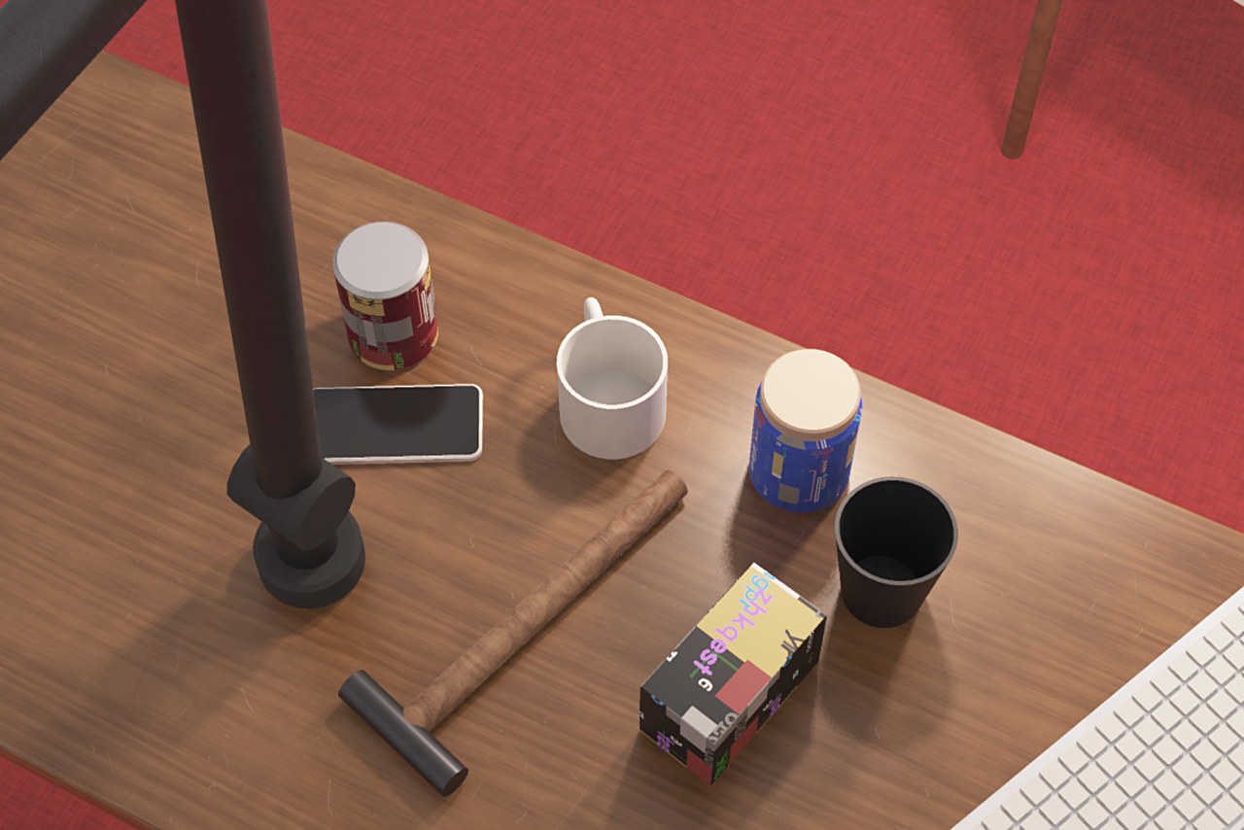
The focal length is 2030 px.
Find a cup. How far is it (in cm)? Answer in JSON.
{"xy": [892, 548], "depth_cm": 154.6}
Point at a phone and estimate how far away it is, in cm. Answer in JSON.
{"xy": [399, 424], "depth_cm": 161.3}
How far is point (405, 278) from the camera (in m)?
1.56
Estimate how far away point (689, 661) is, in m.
1.43
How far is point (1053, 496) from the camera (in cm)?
158.7
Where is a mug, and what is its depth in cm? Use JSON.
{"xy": [611, 377], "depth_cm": 164.0}
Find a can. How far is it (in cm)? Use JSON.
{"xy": [386, 294], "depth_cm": 155.7}
